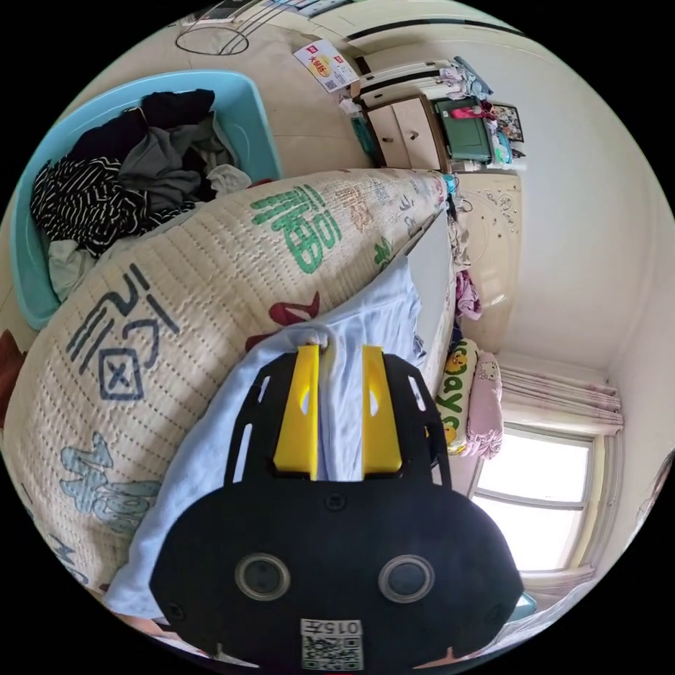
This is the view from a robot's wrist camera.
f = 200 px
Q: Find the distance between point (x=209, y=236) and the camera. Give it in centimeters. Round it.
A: From the viewpoint of this photo, point (x=209, y=236) is 14 centimetres away.
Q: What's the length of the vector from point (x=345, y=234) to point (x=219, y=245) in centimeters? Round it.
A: The distance separating point (x=345, y=234) and point (x=219, y=245) is roughly 19 centimetres.
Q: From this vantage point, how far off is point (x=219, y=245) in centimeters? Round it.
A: In this image, the depth of point (x=219, y=245) is roughly 14 centimetres.
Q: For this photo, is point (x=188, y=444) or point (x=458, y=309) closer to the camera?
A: Looking at point (x=188, y=444) and point (x=458, y=309), the camera sits closer to point (x=188, y=444).
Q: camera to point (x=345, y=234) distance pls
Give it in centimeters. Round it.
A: In this image, the depth of point (x=345, y=234) is roughly 28 centimetres.
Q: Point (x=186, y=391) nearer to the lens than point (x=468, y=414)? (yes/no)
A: Yes
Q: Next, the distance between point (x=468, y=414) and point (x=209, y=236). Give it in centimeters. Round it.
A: Measured in 3D, the distance from point (x=468, y=414) to point (x=209, y=236) is 182 centimetres.
